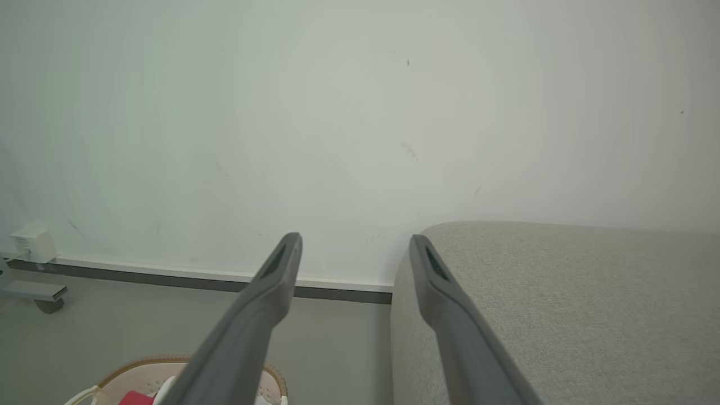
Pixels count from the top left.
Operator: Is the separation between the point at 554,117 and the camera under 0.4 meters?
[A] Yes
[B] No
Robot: B
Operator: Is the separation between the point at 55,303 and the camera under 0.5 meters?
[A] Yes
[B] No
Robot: B
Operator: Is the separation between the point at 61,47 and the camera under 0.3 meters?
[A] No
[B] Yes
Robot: A
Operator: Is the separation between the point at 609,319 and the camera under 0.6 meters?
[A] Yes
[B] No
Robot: A
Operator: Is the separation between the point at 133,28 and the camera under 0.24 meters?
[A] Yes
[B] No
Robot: B
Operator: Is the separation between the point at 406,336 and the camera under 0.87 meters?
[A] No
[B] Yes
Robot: B
